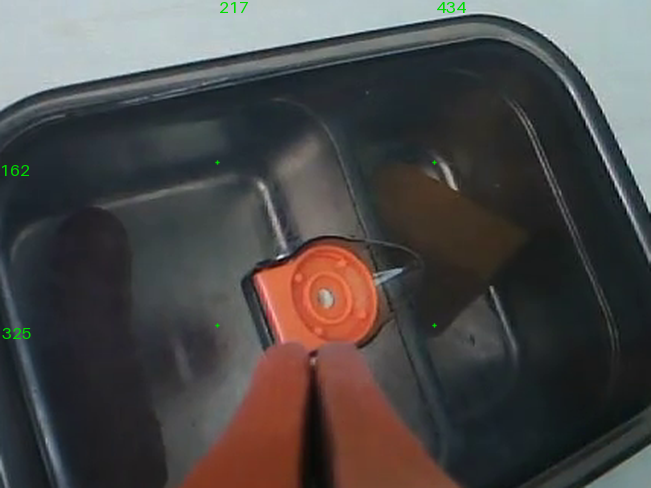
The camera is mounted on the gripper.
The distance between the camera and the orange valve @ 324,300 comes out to 8 inches.
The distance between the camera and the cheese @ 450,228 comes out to 11 inches.
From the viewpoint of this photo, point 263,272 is 8 inches away.
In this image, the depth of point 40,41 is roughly 11 inches.
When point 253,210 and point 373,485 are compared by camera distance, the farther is point 253,210.
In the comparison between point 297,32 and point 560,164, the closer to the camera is point 560,164.
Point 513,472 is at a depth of 9 inches.
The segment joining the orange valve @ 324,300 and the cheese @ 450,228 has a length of 4 inches.
